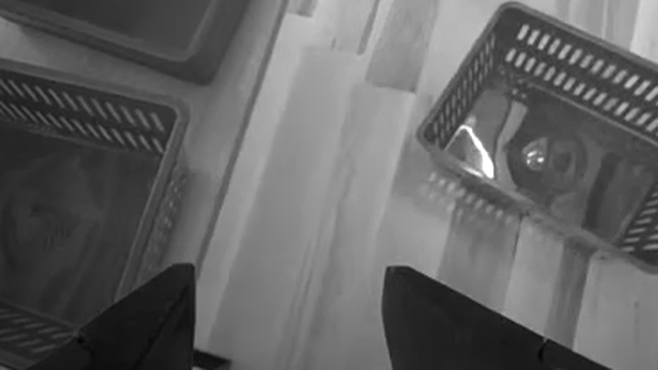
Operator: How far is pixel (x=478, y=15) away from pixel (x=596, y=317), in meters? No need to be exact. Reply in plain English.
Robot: Roughly 0.23 m.
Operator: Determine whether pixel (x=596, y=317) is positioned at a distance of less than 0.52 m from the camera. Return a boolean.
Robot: true
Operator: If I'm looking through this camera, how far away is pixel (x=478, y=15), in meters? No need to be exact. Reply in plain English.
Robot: 0.46 m or so.
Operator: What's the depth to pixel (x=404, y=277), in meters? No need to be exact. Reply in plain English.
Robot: 0.10 m, roughly.
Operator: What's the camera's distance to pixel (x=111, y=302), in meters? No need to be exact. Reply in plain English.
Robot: Roughly 0.26 m from the viewpoint.
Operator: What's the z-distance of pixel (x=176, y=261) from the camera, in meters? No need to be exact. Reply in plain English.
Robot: I'd say 0.26 m.
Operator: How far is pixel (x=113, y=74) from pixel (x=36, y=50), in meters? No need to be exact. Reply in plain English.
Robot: It's about 0.05 m.
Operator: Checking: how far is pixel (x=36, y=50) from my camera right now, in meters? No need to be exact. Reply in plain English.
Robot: That's 0.30 m.
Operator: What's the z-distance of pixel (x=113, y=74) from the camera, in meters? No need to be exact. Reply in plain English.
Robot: The depth is 0.29 m.
